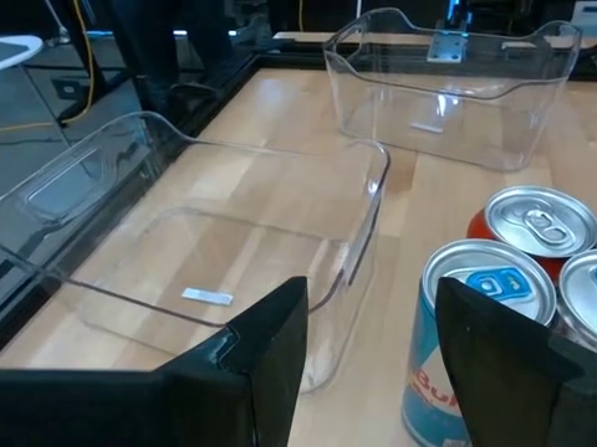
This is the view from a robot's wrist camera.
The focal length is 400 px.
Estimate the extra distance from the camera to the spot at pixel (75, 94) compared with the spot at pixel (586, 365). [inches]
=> 105.3 inches
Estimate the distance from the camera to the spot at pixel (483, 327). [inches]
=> 2.9 inches
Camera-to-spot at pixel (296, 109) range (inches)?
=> 22.0 inches
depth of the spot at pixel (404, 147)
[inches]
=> 18.3 inches
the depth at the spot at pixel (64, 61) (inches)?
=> 128.2 inches
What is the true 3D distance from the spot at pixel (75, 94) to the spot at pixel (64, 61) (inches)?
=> 30.2 inches
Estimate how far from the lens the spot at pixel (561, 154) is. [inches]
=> 16.7 inches
